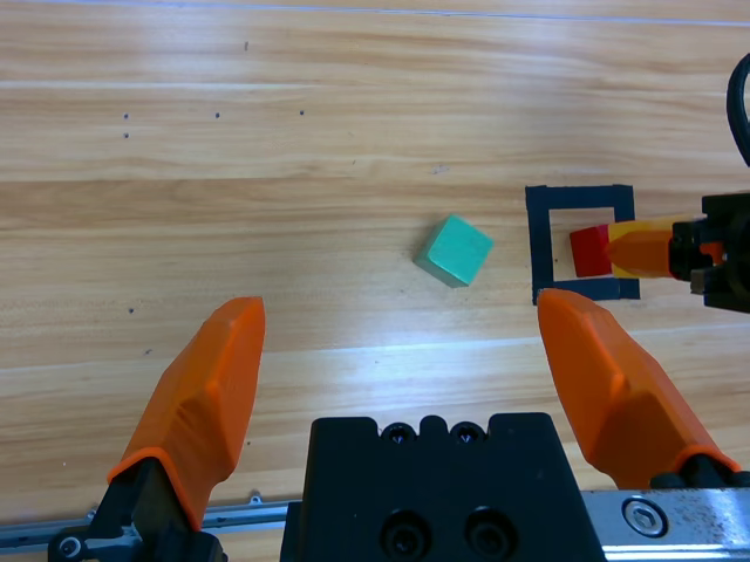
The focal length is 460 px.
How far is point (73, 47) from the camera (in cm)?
35.6
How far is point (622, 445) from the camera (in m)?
0.098
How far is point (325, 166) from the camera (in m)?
0.377
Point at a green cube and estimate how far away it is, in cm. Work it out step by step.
Pixel: (455, 251)
Endpoints: (437, 277), (472, 225)
Size in pixels = √((472 - 437)² + (277 - 225)²) = 63 px
Actual size ≈ 4.9 cm
Depth = focal length × actual size / size in pixels = 460 × 4.9 / 63 = 35.8 cm
